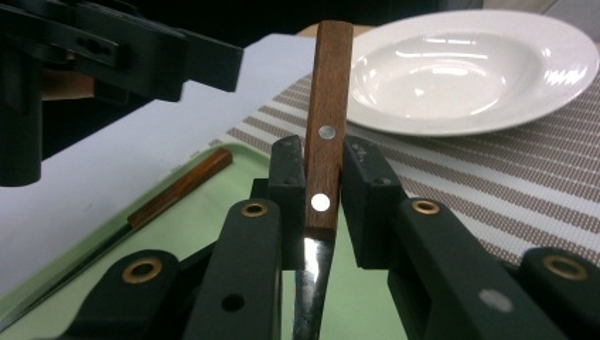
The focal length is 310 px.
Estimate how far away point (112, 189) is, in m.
0.294
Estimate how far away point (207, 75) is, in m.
0.160
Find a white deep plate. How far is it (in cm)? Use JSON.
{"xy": [463, 72], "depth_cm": 28.7}
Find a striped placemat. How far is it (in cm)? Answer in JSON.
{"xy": [512, 177], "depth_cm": 20.0}
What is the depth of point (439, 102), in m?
0.263
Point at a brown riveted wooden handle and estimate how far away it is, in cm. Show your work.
Position in the image: (326, 125)
Edges: (308, 128), (344, 131)
Apparent size = √((344 - 308)² + (131 - 128)²) = 36 px
Real size ≈ 1.2 cm
Distance from the camera = focal length · real size / apparent size = 310 · 1.2 / 36 = 10.3 cm
